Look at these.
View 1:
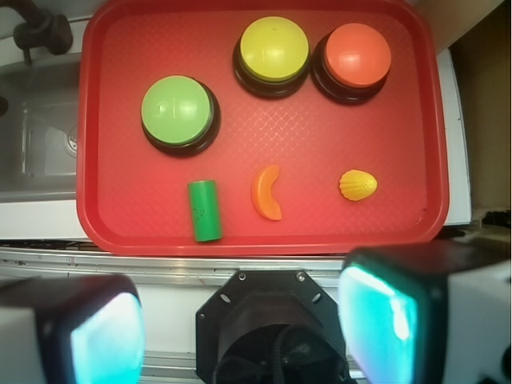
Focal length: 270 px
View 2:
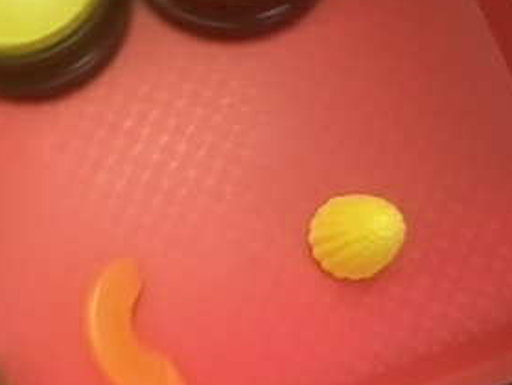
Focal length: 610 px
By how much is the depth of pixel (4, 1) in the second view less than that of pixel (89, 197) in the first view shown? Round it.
6 cm
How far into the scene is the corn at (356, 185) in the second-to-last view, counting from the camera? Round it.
27 cm
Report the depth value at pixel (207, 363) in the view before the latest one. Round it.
26 cm
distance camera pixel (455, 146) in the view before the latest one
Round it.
30 cm
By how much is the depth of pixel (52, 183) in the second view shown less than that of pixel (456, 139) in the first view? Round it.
6 cm
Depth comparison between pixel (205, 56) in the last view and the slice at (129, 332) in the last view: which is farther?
pixel (205, 56) in the last view
